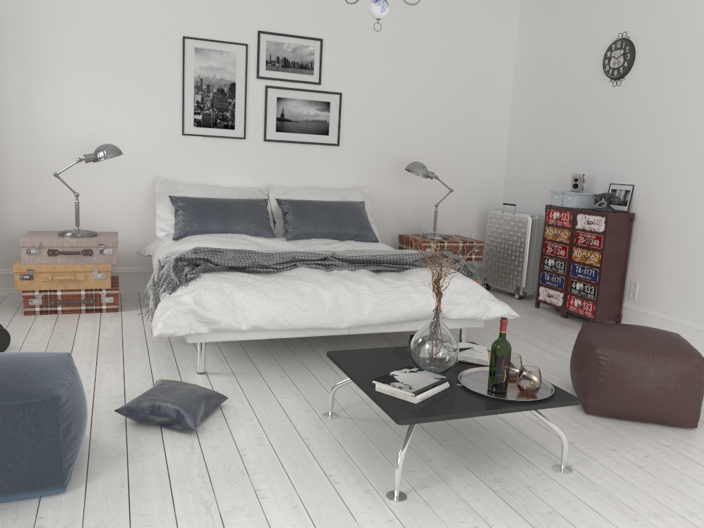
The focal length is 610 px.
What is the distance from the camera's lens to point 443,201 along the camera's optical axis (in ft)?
20.5

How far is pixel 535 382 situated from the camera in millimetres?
2430

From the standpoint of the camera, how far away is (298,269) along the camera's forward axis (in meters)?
3.78

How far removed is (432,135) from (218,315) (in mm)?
3592

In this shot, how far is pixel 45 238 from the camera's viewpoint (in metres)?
4.38

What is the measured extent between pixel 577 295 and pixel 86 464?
3.98m

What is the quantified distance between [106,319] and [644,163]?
4228 millimetres

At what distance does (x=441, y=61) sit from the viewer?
5977mm

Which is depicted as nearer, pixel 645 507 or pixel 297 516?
pixel 297 516

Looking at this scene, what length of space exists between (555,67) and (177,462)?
4933mm

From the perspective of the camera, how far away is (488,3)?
6.05 meters

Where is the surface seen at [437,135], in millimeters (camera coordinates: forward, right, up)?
(6097, 856, 1282)

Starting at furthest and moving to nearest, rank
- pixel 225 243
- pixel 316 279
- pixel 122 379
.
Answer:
1. pixel 225 243
2. pixel 316 279
3. pixel 122 379

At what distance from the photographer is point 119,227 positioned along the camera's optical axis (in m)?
5.18

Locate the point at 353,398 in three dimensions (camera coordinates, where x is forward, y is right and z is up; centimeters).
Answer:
(316, 1, -70)

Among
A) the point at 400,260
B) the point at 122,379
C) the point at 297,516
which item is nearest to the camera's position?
the point at 297,516

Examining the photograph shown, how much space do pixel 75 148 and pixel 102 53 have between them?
2.59 feet

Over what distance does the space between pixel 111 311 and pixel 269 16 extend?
2.84 meters

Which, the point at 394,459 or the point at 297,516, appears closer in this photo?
the point at 297,516

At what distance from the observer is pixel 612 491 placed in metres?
2.37

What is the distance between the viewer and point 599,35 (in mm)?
5177

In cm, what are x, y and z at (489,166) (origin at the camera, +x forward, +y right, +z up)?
(637, 144, 102)

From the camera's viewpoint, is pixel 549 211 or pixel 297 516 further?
pixel 549 211
